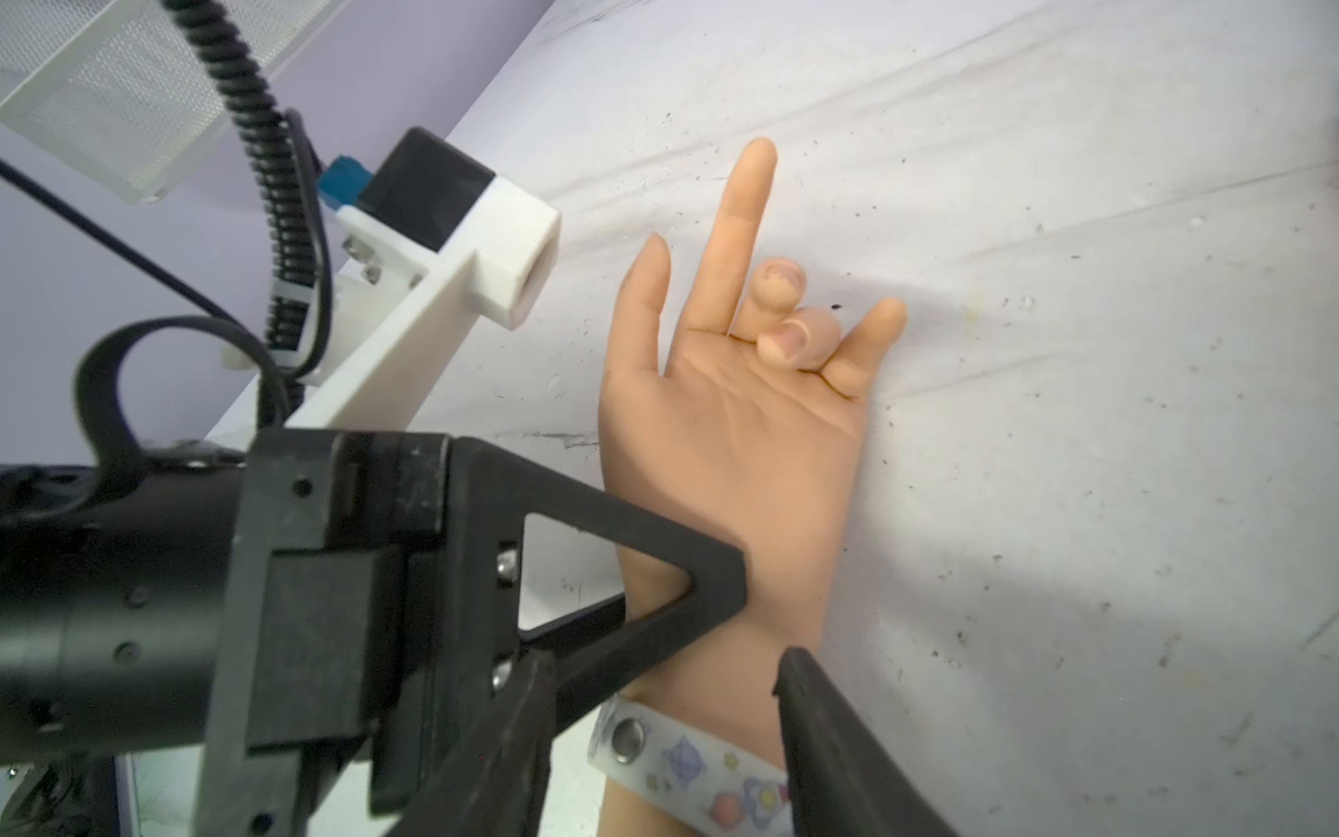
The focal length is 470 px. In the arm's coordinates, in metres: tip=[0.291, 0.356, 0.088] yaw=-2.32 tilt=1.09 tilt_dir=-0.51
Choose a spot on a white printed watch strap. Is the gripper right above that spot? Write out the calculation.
White printed watch strap: pixel (689, 768)
Going straight down, the gripper lands at: (723, 693)
Error right in the picture ≈ -0.008 m
Error up in the picture ≈ -0.015 m
Picture right, in the arm's axes = (cos(yaw), sin(yaw)) = (cos(-2.32), sin(-2.32)) = (-0.681, -0.732)
Picture up, in the arm's axes = (-sin(yaw), cos(yaw)) = (0.732, -0.681)
Move = error right × picture right + error up × picture up = -0.008 × (-0.681, -0.732) + (-0.015) × (0.732, -0.681) = (-0.006, 0.016) m
Target = tip + move = (0.291, 0.356) + (-0.006, 0.016) = (0.285, 0.372) m
Distance to move = √((-0.006)² + 0.016²) = 0.017 m
Lined up (within 0.02 m)? 0.017 < 0.02, so yes
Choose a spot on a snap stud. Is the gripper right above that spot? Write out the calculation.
Snap stud: pixel (628, 733)
Going straight down, the gripper lands at: (723, 693)
Error right in the picture ≈ -0.022 m
Error up in the picture ≈ -0.008 m
Picture right, in the arm's axes = (cos(yaw), sin(yaw)) = (cos(-2.32), sin(-2.32)) = (-0.681, -0.732)
Picture up, in the arm's axes = (-sin(yaw), cos(yaw)) = (0.732, -0.681)
Move = error right × picture right + error up × picture up = -0.022 × (-0.681, -0.732) + (-0.008) × (0.732, -0.681) = (0.009, 0.022) m
Target = tip + move = (0.291, 0.356) + (0.009, 0.022) = (0.300, 0.378) m
Distance to move = √(0.009² + 0.022²) = 0.024 m
Lined up (within 0.02 m)? 0.024 ≥ 0.02, so no
